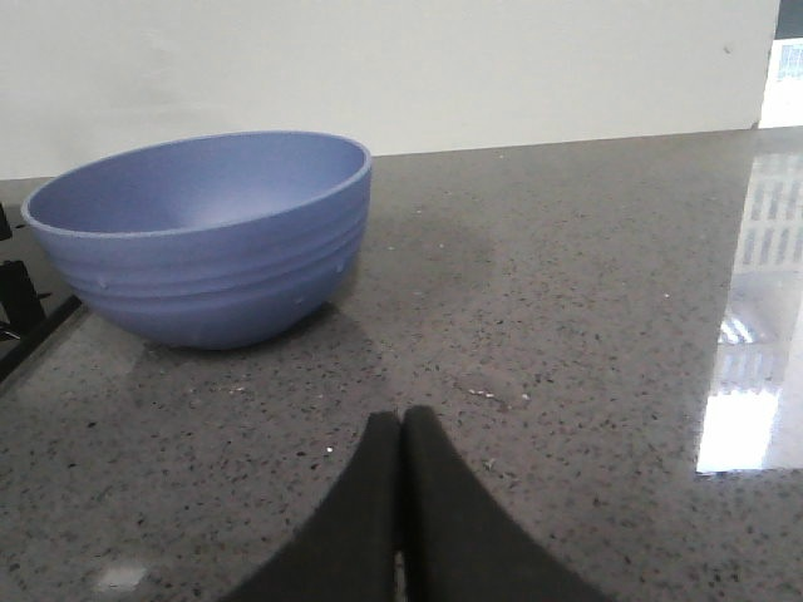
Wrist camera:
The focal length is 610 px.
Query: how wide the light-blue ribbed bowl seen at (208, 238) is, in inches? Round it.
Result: 5 inches
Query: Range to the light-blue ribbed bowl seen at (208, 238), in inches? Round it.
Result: 8 inches
